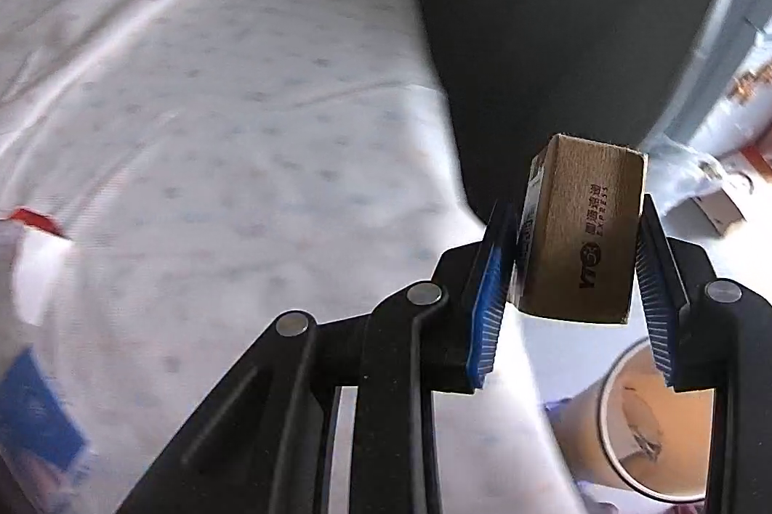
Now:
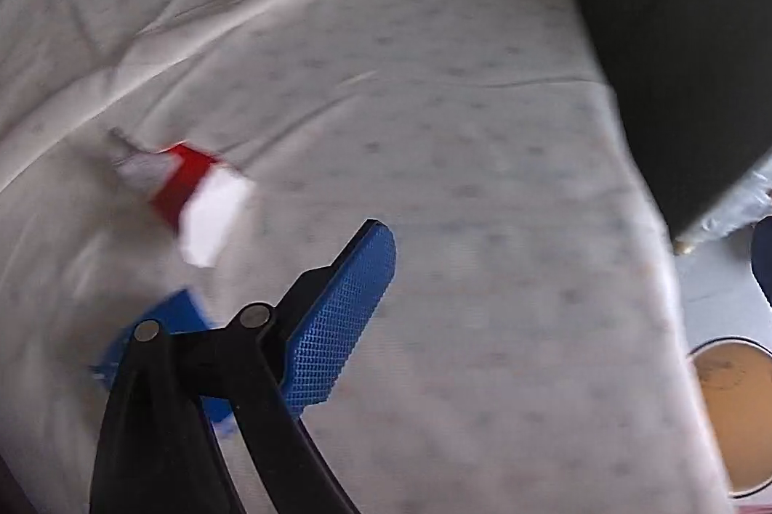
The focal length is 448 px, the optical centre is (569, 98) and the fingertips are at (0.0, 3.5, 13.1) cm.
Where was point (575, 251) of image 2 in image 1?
[364, 289]
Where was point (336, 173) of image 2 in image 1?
[139, 224]
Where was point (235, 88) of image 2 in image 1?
[68, 145]
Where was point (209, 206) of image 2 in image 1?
[29, 268]
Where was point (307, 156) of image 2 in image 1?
[116, 208]
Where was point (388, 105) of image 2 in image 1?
[189, 144]
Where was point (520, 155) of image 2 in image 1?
[313, 183]
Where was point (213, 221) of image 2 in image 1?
[35, 281]
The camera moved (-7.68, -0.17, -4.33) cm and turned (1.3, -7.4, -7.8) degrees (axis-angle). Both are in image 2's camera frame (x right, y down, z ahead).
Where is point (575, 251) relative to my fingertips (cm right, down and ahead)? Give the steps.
Match in image 1: (364, 289)
Lens distortion: too large to triangulate
Estimated depth ≈ 21.4 cm
Right of the camera ≈ 0.3 cm
Down from the camera ≈ 7.6 cm
Offset = (right, down, depth) - fingertips = (0.3, 7.6, 21.4) - (0.0, 3.5, 13.1) = (0.3, 4.1, 8.3) cm
Is that point where the fingertips would close? no
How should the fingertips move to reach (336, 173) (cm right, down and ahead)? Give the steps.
Match in image 1: (139, 224)
Lens distortion: too large to triangulate
Estimated depth ≈ 19.7 cm
Right of the camera ≈ -11.5 cm
Down from the camera ≈ 3.7 cm
Offset = (right, down, depth) - fingertips = (-11.5, 3.7, 19.7) - (0.0, 3.5, 13.1) = (-11.5, 0.2, 6.6) cm
Is that point where the fingertips would close? no
